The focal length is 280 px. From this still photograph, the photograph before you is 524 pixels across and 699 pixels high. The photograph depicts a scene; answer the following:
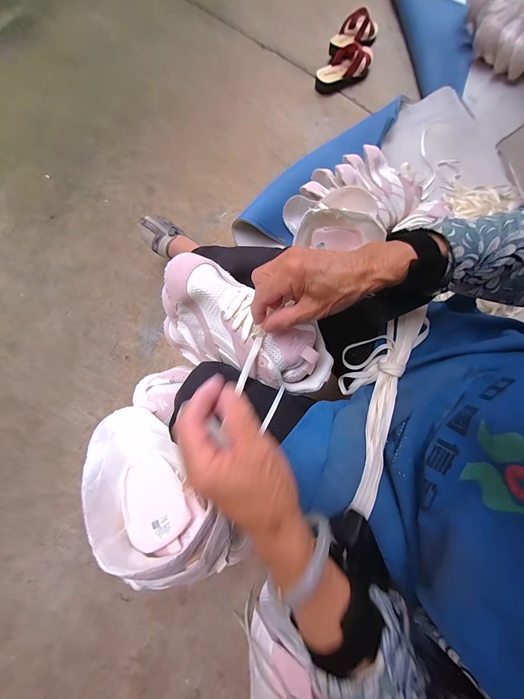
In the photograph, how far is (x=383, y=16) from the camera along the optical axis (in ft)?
3.48

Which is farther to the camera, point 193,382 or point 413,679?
point 193,382

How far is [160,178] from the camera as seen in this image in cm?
84.5

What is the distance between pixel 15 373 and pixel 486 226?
0.95 metres

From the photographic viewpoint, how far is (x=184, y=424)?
201 mm

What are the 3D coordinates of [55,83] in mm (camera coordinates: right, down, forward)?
(-708, -912, 963)

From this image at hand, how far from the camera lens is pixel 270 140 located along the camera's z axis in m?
0.90

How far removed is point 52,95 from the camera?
949mm

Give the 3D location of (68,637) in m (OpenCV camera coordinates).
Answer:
(-0.408, 0.608, 0.593)

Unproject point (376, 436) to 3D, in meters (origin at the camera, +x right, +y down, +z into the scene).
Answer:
(0.131, 0.100, 0.321)

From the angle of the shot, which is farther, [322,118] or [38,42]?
[38,42]

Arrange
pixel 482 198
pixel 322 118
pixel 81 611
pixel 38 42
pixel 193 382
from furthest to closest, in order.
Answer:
1. pixel 38 42
2. pixel 322 118
3. pixel 482 198
4. pixel 81 611
5. pixel 193 382

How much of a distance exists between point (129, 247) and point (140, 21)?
93.3 centimetres

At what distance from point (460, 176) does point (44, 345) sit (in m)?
1.29

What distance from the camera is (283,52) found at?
1.01 m

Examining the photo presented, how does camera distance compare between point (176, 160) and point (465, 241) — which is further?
point (176, 160)

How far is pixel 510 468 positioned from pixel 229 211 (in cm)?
84.1

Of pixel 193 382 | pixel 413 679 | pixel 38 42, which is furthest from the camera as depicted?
pixel 38 42

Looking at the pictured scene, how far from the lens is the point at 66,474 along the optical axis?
663mm

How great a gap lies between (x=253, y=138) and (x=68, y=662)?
4.653 feet

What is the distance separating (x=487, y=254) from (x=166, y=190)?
85.5cm

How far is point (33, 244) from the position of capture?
78.8 centimetres

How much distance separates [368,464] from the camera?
310 mm
